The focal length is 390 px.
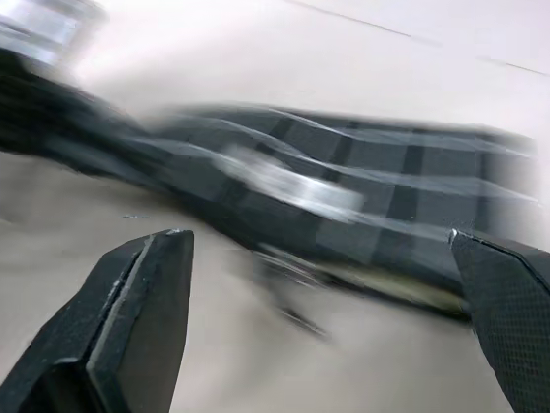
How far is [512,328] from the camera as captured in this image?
0.075 m

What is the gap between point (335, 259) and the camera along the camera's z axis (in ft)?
0.546

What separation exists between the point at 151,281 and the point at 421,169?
156 millimetres

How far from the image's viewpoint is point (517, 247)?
8.0 cm

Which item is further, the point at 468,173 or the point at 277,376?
the point at 468,173

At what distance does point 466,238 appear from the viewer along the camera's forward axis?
97mm

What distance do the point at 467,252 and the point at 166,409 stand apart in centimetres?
7.6

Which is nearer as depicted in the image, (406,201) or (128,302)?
(128,302)

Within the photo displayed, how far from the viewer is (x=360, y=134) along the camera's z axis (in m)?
0.214

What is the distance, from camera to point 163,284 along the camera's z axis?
0.074 m

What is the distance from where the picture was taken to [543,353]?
0.067 meters

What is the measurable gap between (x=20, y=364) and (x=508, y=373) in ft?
0.282

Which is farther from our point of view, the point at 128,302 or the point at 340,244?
the point at 340,244

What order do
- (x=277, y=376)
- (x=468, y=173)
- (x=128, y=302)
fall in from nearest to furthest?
(x=128, y=302)
(x=277, y=376)
(x=468, y=173)

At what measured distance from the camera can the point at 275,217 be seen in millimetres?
178

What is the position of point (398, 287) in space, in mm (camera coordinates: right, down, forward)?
(50, 33, 159)

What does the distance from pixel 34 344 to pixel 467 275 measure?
0.295 feet

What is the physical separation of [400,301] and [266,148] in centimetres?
10.1

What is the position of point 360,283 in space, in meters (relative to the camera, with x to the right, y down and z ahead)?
(0.036, 0.033, 0.165)

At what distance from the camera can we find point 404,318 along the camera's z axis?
0.155 m

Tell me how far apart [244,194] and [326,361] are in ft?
0.269

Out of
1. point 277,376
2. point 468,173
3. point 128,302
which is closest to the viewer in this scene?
point 128,302

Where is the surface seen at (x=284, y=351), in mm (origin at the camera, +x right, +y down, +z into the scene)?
(4, 56, 152)
